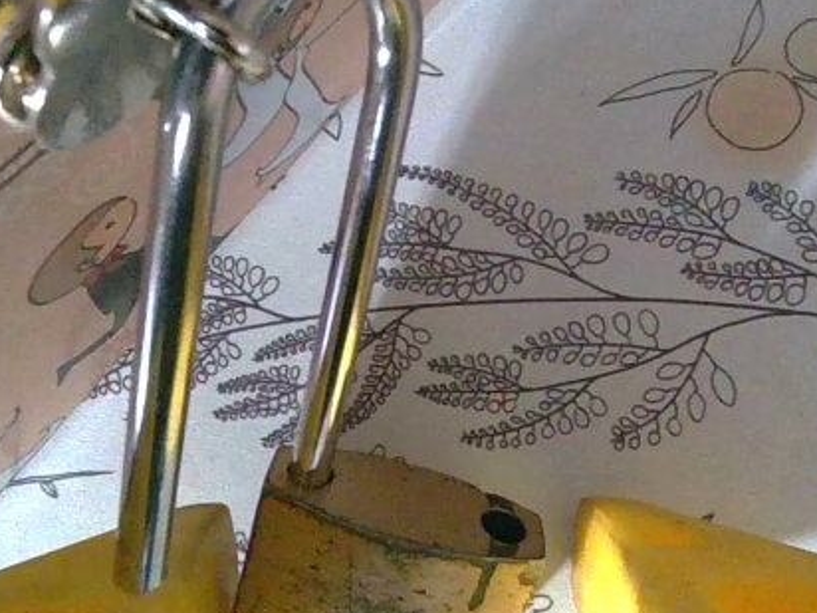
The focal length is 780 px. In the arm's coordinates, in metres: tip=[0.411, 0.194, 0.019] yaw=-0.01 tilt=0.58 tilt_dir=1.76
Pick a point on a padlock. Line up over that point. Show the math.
Padlock: at (377, 566)
Where the gripper would land: (406, 540)
Error right in the picture ≈ -0.001 m
Error up in the picture ≈ 0.001 m
Picture right, in the arm's axes = (cos(yaw), sin(yaw)) = (cos(-0.01), sin(-0.01)) = (1.000, -0.010)
Picture up, in the arm's axes = (-sin(yaw), cos(yaw)) = (0.010, 1.000)
Move = error right × picture right + error up × picture up = -0.001 × (1.000, -0.010) + 0.001 × (0.010, 1.000) = (-0.001, 0.001) m
Goal = tip + move = (0.411, 0.194) + (-0.001, 0.001) = (0.410, 0.195) m
Distance to move = √((-0.001)² + 0.001²) = 0.001 m
Already lined up (within 0.02 m)? 0.001 < 0.02, so yes
